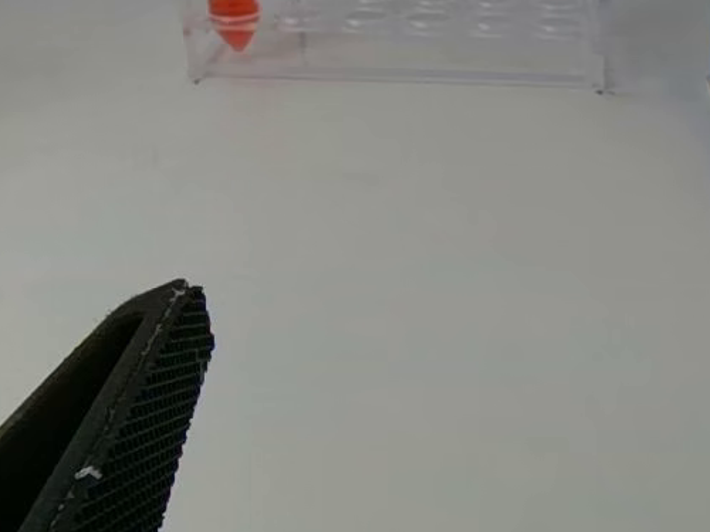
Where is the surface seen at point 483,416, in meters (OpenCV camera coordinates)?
(0.044, 0.051, 0.307)

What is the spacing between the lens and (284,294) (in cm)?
37.3

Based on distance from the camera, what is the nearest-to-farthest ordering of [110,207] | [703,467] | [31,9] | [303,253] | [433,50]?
[703,467] < [303,253] < [110,207] < [433,50] < [31,9]

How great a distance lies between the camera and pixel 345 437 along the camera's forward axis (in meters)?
0.304

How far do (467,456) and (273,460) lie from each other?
0.062 metres

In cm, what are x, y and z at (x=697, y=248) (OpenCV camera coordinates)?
(14.7, -0.8, 38.3)

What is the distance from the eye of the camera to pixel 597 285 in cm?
36.6

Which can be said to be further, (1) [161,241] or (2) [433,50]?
(2) [433,50]

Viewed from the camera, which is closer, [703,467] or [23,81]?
[703,467]

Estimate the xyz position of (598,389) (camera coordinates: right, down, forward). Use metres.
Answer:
(0.086, 0.043, 0.315)

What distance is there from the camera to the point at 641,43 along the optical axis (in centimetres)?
57.8

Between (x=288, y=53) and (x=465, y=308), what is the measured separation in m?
0.259

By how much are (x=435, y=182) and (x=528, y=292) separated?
9.6cm

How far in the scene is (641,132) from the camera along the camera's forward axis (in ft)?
1.563

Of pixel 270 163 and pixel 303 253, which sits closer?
pixel 303 253

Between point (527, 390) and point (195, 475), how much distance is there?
114 mm

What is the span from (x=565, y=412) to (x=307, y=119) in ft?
0.835

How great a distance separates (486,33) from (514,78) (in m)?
0.052

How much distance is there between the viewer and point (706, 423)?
0.971 ft

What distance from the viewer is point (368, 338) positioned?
347mm

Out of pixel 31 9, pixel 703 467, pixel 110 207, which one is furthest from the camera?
pixel 31 9

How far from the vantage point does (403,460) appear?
0.294 m

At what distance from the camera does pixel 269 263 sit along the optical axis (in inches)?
15.49
